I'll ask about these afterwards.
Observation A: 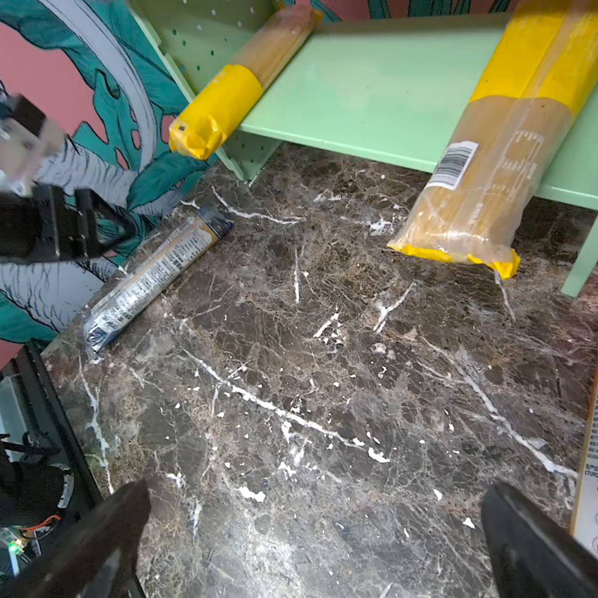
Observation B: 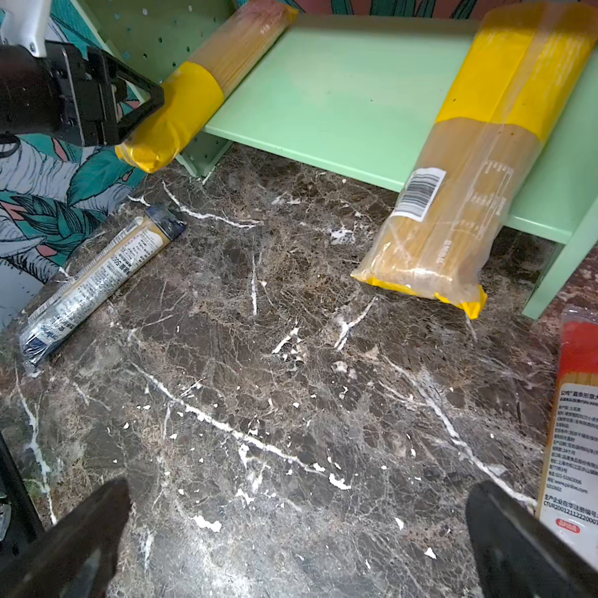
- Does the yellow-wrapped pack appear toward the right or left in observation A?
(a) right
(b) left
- b
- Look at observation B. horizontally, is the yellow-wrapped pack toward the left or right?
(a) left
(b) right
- a
